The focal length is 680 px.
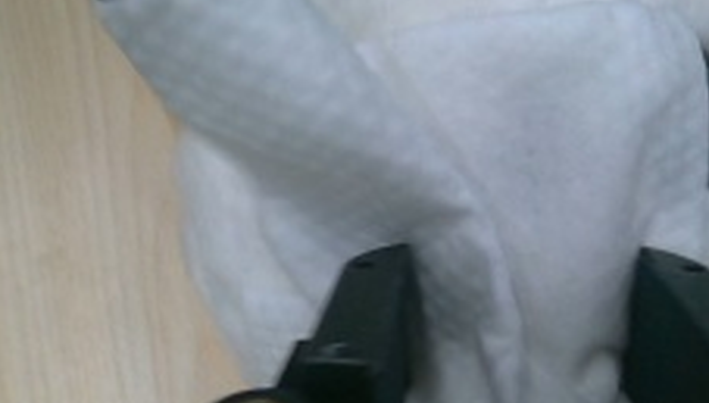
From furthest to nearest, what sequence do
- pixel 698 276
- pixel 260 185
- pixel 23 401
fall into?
pixel 23 401, pixel 260 185, pixel 698 276

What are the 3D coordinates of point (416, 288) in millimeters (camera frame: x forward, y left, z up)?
(97, -9, -13)

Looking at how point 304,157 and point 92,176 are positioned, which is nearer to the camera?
point 304,157

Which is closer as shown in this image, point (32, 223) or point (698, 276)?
point (698, 276)

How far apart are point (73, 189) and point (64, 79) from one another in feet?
0.124

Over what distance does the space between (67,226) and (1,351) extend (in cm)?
3.7

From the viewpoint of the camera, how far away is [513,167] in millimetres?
96

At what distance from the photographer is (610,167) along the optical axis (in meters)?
0.094

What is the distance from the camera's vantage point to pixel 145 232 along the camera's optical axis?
201mm

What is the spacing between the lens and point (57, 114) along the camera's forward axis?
0.714 ft

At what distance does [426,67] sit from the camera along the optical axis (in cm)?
9.7

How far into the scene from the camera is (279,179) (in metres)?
0.102

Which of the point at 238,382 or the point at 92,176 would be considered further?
the point at 92,176

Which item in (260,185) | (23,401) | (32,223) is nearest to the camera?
(260,185)

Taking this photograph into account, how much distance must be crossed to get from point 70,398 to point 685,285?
0.516 feet

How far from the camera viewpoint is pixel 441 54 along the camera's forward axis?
9.6 cm

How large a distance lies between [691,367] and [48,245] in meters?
0.176

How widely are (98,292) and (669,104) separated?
15.6 centimetres

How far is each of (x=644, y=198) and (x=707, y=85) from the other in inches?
0.81

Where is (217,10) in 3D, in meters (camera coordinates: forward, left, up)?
(0.088, 0.016, 0.023)

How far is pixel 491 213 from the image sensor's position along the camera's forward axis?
96 mm

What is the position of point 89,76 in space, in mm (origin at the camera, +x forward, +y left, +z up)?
(224, 80, 38)

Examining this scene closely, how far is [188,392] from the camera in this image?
18.2cm
